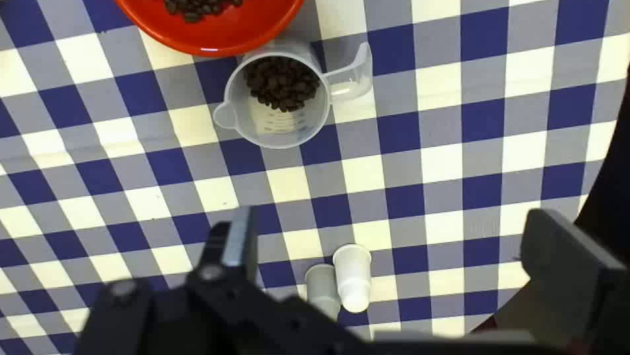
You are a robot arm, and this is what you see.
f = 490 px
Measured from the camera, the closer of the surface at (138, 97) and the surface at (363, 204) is the surface at (138, 97).
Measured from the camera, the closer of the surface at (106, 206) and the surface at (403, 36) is the surface at (403, 36).
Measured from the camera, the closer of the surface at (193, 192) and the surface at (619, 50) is the surface at (619, 50).
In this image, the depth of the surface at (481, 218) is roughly 0.56 m.
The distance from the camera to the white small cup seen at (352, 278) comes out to 0.55 m.
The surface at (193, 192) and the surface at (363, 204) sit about 0.19 m from each other.
